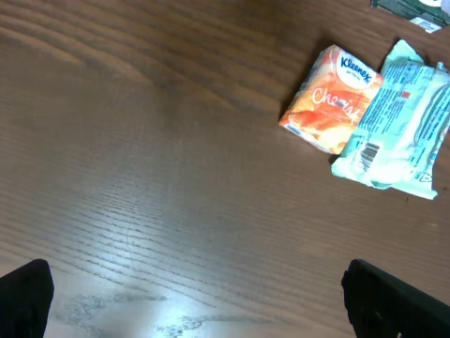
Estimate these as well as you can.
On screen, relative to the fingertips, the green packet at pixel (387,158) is higher.
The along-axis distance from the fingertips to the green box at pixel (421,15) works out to 8.5 inches.
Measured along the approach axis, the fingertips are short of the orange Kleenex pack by 6.8 inches.
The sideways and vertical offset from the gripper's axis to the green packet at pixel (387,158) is 6.2 inches right and 1.1 inches down.
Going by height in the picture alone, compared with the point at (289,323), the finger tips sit higher.
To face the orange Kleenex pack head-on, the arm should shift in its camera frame up.
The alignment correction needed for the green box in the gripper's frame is 7.5 inches right and 3.0 inches up.
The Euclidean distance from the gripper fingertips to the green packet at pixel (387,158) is 8.8 inches.
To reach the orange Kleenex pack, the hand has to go right.
